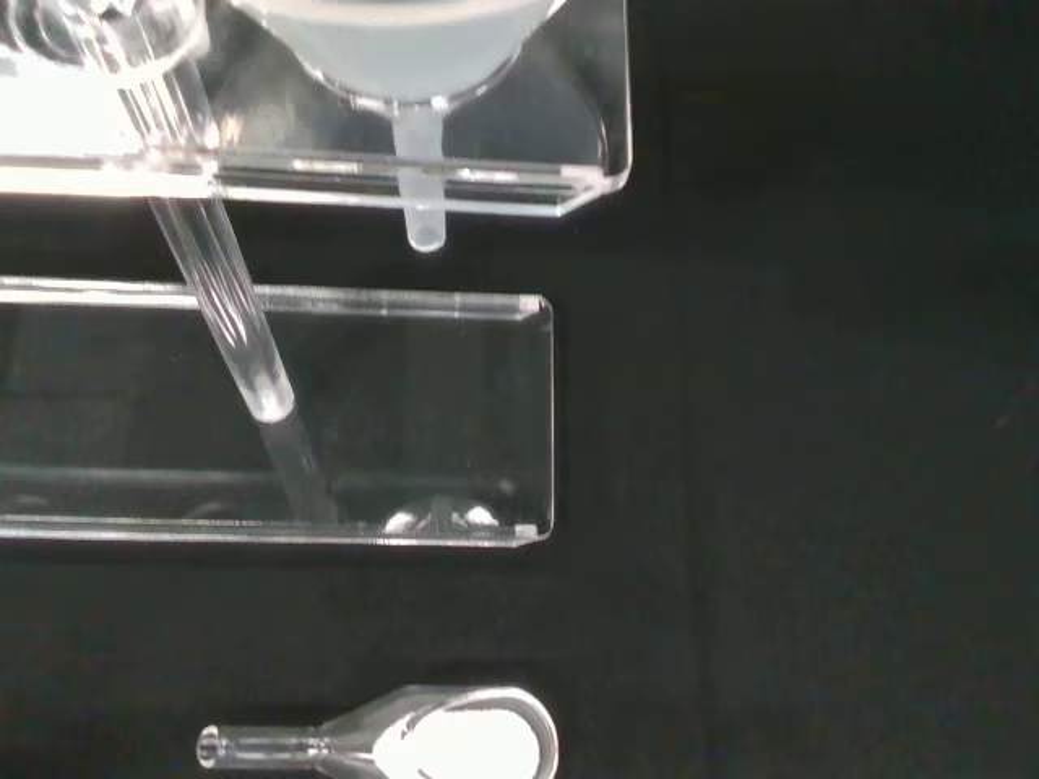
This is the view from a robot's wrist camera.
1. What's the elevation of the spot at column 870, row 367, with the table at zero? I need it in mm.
0 mm
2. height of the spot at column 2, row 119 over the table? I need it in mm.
179 mm
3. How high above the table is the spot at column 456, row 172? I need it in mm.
180 mm
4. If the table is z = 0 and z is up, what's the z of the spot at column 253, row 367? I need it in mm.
42 mm
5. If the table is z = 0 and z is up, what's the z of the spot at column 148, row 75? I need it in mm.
181 mm
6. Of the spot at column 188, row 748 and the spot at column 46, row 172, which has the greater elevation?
the spot at column 46, row 172
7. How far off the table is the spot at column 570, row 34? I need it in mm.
181 mm
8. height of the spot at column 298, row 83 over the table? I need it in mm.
180 mm
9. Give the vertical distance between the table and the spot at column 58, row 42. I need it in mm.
183 mm
